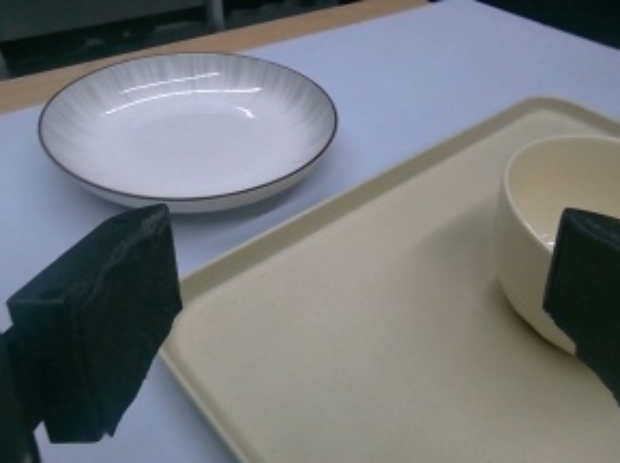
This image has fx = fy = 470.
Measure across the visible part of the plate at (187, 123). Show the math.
Real size ≈ 17.4 cm
Edges: (39, 131), (335, 131)
Size in the image = 335 − 39 = 296 px
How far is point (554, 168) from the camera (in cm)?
24.7
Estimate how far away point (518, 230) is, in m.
0.189
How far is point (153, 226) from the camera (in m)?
0.088
